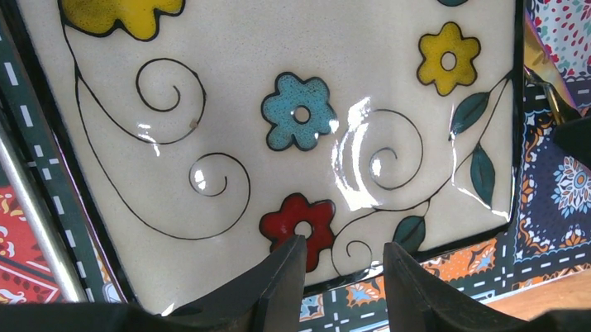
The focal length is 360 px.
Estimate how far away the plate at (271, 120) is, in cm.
17.2
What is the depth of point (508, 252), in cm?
24.0
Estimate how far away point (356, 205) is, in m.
0.19
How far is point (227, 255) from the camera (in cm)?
17.2
